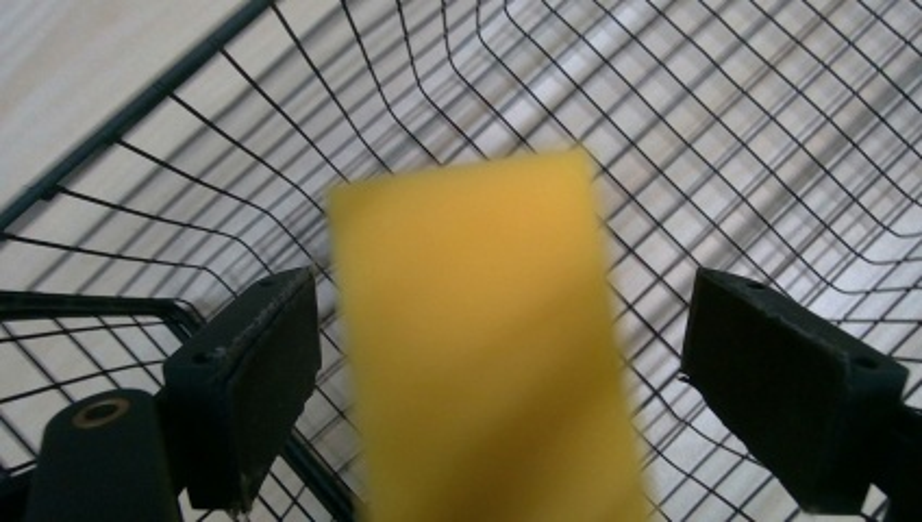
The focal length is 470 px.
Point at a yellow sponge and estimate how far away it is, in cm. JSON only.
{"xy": [490, 407], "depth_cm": 11.1}
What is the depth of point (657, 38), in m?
0.162
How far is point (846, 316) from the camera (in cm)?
15.3
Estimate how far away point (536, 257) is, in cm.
11.8
